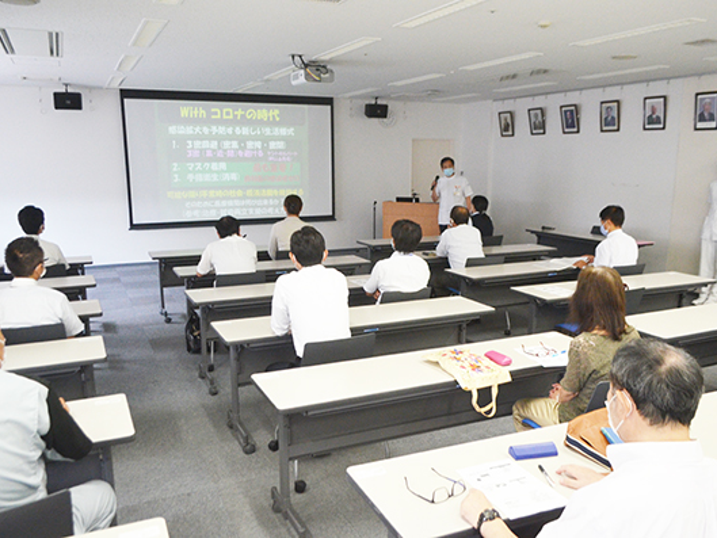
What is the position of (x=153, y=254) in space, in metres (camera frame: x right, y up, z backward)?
(-2.23, 0.16, -6.11)

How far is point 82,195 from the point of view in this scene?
8.78 meters

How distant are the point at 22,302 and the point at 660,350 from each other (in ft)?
10.5

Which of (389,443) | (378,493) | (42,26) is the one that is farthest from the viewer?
(42,26)

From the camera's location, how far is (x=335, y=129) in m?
10.2

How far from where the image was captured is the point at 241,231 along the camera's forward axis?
976 cm

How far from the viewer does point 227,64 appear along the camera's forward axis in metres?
6.40

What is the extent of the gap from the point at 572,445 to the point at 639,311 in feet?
11.1

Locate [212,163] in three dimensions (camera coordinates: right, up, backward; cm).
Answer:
(-245, 177, -933)

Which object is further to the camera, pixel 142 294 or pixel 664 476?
pixel 142 294

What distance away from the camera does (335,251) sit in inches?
413

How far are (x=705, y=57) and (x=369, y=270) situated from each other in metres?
4.29

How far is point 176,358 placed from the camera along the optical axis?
196 inches

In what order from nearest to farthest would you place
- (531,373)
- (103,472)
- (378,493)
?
(378,493)
(103,472)
(531,373)

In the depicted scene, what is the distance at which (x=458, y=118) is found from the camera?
11275mm

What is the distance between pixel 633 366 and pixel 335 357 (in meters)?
1.83

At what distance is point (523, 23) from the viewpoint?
14.4 feet

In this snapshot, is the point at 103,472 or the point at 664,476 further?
the point at 103,472

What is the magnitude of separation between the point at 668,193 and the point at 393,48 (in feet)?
14.9

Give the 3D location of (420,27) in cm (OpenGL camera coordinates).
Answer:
(52, 201, -459)

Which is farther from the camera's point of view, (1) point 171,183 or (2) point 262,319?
(1) point 171,183

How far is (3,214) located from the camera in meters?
8.38

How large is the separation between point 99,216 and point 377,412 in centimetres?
772
